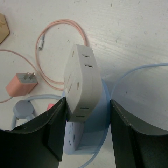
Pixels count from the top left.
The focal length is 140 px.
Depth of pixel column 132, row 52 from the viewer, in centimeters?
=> Looks like 18.8 cm.
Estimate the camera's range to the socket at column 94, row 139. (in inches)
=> Close to 5.4 in.
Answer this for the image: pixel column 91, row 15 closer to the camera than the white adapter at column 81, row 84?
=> no
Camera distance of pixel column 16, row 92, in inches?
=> Around 10.4 in.
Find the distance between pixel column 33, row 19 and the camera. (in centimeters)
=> I'd say 28.3 cm.
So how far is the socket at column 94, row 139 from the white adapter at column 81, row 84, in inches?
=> Straight line: 2.8 in.
